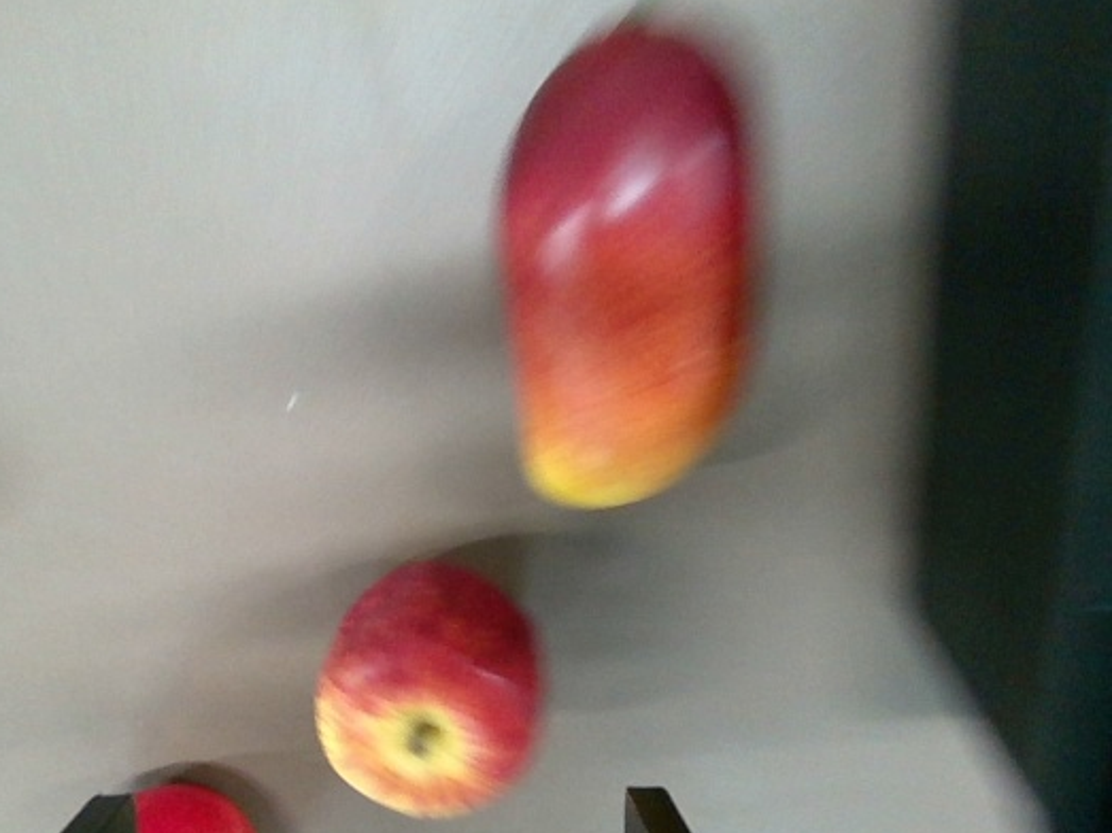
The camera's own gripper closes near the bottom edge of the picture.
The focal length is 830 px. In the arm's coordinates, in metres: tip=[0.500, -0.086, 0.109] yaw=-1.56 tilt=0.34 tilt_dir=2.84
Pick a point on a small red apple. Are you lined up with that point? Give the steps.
Small red apple: at (428, 685)
Going straight down, the gripper lands at: (426, 621)
Offset right in the image ≈ 0.001 m
Offset up in the image ≈ -0.012 m
Image right, in the arm's axes = (cos(yaw), sin(yaw)) = (cos(-1.56), sin(-1.56)) = (0.011, -1.000)
Image up, in the arm's axes = (-sin(yaw), cos(yaw)) = (1.000, 0.011)
Move = offset right × image right + offset up × image up = 0.001 × (0.011, -1.000) + (-0.012) × (1.000, 0.011) = (-0.012, -0.001) m
Target = tip + move = (0.500, -0.086) + (-0.012, -0.001) = (0.488, -0.087) m
Length of the move = √((-0.012)² + (-0.001)²) = 0.012 m
Lined up (within 0.02 m)? 0.012 < 0.02, so yes
